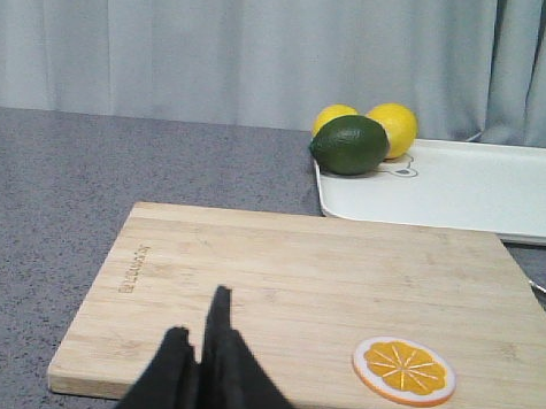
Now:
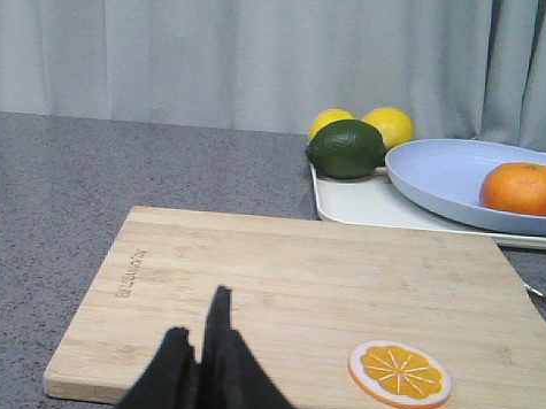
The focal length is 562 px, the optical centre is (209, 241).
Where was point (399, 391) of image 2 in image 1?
[403, 387]
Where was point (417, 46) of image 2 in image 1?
[422, 42]
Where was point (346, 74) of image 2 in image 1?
[350, 69]
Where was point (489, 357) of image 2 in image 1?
[493, 354]
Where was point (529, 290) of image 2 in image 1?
[533, 286]
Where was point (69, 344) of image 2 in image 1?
[72, 339]
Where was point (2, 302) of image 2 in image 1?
[6, 297]
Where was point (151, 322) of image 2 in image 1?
[154, 317]
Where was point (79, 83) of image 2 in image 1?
[82, 79]
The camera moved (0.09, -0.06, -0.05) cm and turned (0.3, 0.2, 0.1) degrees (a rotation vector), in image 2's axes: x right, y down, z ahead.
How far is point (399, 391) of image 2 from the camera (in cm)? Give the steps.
Same point in image 1: (403, 387)
Lens distortion: small
Without the rotation = (403, 387) rotated by (-0.3, -0.2, -0.1) degrees = (401, 390)
Shift in x = 401 - 399 = 2 px, too small to triangulate
Depth ~ 32.2 cm
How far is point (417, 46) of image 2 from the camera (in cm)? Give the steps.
Same point in image 1: (422, 42)
Lens distortion: small
Without the rotation = (422, 42) rotated by (-0.3, -0.2, -0.1) degrees = (419, 45)
Shift in x = 419 - 417 = 2 px, too small to triangulate
Depth ~ 74.8 cm
